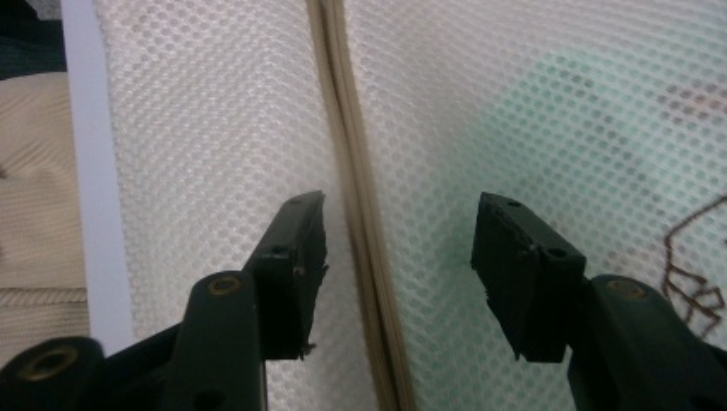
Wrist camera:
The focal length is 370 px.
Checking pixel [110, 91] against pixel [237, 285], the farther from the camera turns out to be pixel [110, 91].
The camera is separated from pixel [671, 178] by 4.9 in.
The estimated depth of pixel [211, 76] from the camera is 5.5 in.
